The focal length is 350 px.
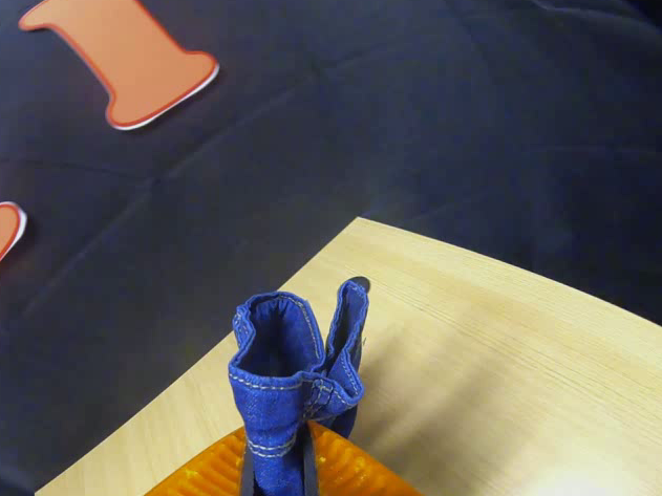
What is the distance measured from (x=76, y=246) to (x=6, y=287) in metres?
0.12

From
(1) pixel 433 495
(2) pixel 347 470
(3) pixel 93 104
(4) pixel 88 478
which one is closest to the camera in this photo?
(2) pixel 347 470

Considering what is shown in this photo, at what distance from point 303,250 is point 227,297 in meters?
0.17

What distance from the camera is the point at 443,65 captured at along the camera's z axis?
51.9 centimetres

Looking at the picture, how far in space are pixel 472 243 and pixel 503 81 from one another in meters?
0.41

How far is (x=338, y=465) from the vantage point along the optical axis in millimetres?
92

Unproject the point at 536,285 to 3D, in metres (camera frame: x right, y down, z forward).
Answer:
(0.269, 0.044, 0.375)

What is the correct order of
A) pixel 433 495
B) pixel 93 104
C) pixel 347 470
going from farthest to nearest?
1. pixel 93 104
2. pixel 433 495
3. pixel 347 470

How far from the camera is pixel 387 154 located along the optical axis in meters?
0.65

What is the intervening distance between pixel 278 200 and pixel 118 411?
0.54 m

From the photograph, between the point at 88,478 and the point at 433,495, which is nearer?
the point at 433,495

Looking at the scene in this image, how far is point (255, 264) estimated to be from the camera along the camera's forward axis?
55.5 centimetres

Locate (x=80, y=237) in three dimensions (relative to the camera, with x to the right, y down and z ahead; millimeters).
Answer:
(-316, -26, 342)

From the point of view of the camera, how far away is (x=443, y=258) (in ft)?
1.64

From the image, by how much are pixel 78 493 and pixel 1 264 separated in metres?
0.56

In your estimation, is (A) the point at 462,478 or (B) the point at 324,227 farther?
(B) the point at 324,227

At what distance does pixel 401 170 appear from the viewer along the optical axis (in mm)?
661

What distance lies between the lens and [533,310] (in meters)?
0.35

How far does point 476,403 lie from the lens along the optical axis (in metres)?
0.29

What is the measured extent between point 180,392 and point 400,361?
1.289 feet

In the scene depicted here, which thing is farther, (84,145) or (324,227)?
(324,227)

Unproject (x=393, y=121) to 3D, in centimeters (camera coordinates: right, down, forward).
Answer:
(13.1, -28.4, 61.4)

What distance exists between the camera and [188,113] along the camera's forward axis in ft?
1.26
